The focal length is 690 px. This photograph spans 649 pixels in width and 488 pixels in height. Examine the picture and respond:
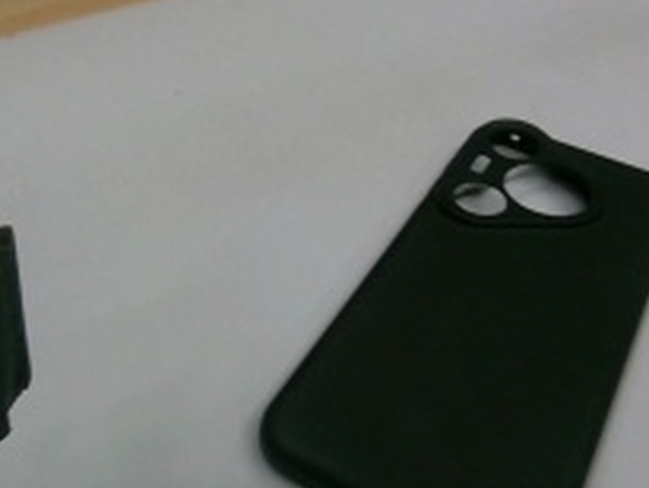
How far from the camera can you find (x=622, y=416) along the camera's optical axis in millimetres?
190

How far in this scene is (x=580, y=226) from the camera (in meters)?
0.23

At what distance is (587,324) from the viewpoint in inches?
7.87

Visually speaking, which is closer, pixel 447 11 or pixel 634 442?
pixel 634 442

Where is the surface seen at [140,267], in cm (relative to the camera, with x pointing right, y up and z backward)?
(-6.0, -0.8, -22.2)

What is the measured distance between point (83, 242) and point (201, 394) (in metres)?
0.07

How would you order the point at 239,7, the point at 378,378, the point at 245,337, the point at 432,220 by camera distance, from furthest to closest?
1. the point at 239,7
2. the point at 432,220
3. the point at 245,337
4. the point at 378,378

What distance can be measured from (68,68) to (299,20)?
0.11 metres

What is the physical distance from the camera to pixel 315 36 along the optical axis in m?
0.33

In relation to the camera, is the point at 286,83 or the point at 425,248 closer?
the point at 425,248

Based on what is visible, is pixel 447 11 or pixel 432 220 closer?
pixel 432 220

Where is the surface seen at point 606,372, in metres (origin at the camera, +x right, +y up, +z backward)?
(0.076, -0.034, -0.189)

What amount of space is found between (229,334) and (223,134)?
0.324ft

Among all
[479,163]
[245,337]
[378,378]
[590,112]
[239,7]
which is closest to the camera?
[378,378]

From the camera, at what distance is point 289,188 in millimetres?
251

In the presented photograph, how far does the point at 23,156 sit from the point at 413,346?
168 millimetres

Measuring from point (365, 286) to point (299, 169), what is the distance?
0.230 ft

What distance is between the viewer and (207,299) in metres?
0.21

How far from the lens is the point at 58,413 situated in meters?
0.18

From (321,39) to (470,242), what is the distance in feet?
0.50

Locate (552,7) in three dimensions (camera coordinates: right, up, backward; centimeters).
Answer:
(11.6, 12.1, -35.5)

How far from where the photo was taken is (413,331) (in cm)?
19.5

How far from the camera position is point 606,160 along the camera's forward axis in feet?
0.83
